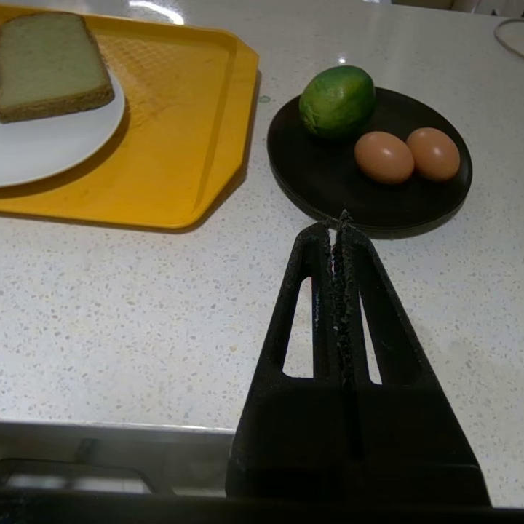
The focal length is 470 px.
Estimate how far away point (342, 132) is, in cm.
45.2
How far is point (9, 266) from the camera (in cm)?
37.4
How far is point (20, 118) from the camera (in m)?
0.448
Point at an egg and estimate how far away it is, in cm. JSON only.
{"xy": [382, 151], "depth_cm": 42.7}
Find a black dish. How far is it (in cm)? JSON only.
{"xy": [324, 183], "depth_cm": 44.4}
